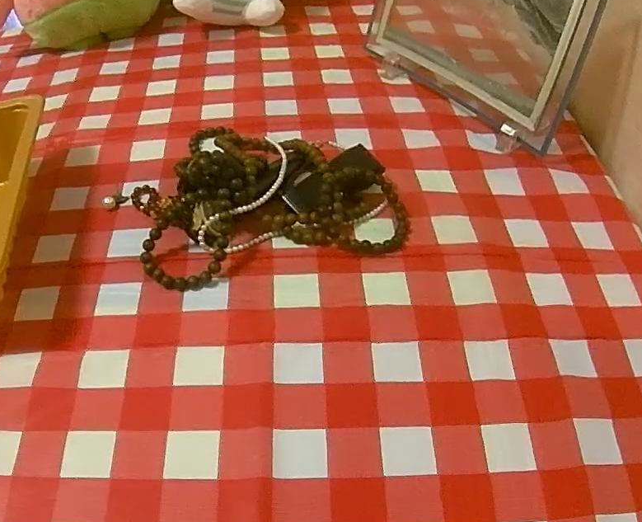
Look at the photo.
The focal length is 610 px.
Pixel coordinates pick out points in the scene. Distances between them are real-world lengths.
Estimate the distance that separates the spot at (611, 455) and the spot at (131, 138). Reply in plain English.
Answer: ~427 millimetres
Work out how far the spot at (611, 455) is from the camera's viewpoint. Reply in plain English.
Answer: Maybe 299 millimetres.
Along the viewing direction, how far away is the spot at (88, 31)? Reply in plain English.
Answer: Looks like 618 millimetres.
Tell me the distance from the camera to the spot at (580, 229). Reply in plain English.
Answer: I'd say 429 millimetres.
Calculate the distance from the spot at (294, 166) to the spot at (88, 31). Reply in plain English.
Answer: The distance is about 342 millimetres.
how about the spot at (380, 490), is it farther than 200 millimetres from the camera
Answer: yes
What's the z-distance of the spot at (131, 138) from the camera? Reply in plain English.
Answer: I'd say 501 millimetres.
